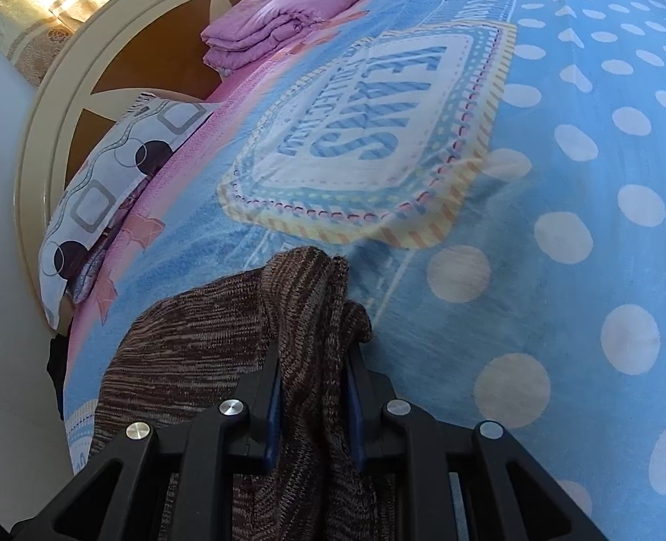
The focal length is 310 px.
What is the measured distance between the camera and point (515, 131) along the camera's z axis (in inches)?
5.89

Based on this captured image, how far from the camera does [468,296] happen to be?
0.404 ft

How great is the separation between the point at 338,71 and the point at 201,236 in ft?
0.867

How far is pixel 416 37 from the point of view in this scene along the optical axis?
278mm

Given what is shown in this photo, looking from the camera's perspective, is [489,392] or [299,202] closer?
[489,392]

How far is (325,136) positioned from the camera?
0.852 ft

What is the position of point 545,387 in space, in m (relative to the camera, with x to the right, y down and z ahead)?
(0.079, 0.043, 0.088)

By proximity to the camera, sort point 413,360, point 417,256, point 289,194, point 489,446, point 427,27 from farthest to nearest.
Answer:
point 427,27 → point 289,194 → point 417,256 → point 413,360 → point 489,446

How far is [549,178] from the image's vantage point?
4.93 inches

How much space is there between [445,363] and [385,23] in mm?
486

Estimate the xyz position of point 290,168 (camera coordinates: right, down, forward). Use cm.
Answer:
(-3.7, -9.0, 26.1)

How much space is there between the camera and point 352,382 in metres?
0.093

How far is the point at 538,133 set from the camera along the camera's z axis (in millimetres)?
139

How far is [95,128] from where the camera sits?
2.124 feet

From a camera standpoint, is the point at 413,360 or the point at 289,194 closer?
the point at 413,360

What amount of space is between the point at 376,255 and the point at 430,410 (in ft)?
0.271

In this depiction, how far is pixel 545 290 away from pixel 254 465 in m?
0.120

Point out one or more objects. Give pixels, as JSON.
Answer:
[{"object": "knit garment", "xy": [207, 338]}]
